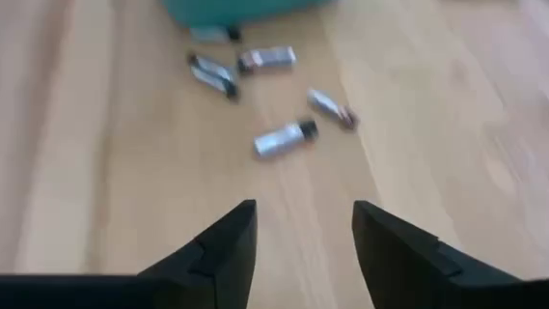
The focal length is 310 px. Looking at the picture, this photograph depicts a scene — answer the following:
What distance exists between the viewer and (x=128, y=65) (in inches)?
10.54

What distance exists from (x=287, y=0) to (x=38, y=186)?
0.838 feet

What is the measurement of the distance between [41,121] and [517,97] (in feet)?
1.322

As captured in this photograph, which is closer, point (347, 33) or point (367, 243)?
point (367, 243)

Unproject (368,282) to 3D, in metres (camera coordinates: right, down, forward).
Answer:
(0.028, 0.038, 0.092)

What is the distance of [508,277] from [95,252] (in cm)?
21.2

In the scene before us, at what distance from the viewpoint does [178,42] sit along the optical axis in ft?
0.931

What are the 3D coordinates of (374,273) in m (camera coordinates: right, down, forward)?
(0.028, 0.033, 0.087)

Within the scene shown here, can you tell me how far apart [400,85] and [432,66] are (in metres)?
0.044

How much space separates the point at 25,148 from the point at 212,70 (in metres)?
0.148

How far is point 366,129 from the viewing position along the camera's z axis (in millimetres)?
252

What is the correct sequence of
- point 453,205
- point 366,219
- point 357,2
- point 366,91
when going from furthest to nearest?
point 357,2
point 366,91
point 453,205
point 366,219

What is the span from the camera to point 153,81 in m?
0.261

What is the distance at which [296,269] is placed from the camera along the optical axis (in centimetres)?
19.8

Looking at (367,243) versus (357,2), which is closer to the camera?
(367,243)

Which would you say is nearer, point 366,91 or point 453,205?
point 453,205

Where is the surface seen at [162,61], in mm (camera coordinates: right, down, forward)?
(-97, -81, 272)

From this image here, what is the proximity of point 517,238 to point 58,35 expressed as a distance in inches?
16.00

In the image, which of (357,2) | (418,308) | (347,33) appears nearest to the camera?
(418,308)

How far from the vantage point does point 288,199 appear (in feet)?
0.721

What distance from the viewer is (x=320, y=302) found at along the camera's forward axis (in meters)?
0.190

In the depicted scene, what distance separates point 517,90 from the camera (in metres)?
0.285

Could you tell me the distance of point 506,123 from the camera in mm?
265
